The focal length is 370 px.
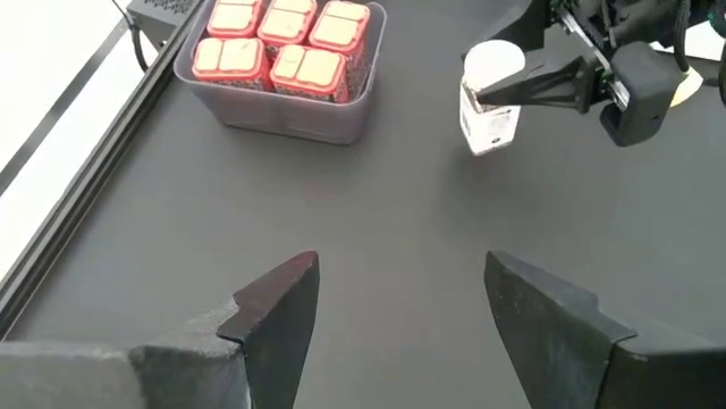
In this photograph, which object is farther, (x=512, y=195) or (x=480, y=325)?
(x=512, y=195)

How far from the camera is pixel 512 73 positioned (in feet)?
0.909

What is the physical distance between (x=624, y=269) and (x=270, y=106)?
0.383 m

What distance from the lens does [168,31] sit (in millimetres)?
921

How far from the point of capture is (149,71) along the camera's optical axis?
0.443m

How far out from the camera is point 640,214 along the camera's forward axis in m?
0.377

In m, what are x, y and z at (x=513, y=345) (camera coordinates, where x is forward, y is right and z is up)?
(0.088, 0.036, -0.033)

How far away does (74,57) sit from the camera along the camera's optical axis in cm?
161.2

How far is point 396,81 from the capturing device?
450 mm

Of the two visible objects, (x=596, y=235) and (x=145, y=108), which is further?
(x=145, y=108)

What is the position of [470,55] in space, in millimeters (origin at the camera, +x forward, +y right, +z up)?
(298, 85, 125)

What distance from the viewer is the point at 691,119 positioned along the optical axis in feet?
1.377

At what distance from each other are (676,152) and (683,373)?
0.478 m

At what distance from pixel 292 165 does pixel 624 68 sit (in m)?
0.306

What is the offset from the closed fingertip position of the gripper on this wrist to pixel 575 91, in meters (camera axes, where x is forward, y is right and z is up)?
(0.151, 0.139, 0.102)

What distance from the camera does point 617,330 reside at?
6.1 centimetres

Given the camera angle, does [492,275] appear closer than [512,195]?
Yes

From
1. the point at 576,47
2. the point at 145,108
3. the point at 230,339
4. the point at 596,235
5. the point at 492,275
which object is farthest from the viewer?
the point at 145,108

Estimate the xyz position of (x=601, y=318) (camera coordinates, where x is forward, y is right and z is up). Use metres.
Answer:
(0.064, 0.042, -0.019)

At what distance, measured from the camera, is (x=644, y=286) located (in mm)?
349

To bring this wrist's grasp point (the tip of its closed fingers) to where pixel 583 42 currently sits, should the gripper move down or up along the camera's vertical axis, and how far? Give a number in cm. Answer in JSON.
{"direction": "up", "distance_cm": 12.9}

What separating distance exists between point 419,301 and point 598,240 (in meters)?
0.193

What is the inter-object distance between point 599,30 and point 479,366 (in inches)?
11.03

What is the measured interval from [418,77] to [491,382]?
34.2 cm

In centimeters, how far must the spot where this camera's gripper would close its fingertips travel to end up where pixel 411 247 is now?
26.2

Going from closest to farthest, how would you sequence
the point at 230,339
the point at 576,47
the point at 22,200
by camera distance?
the point at 230,339 < the point at 576,47 < the point at 22,200

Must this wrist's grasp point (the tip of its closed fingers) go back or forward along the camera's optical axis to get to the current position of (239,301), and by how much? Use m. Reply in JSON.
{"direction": "back", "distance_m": 0.035}
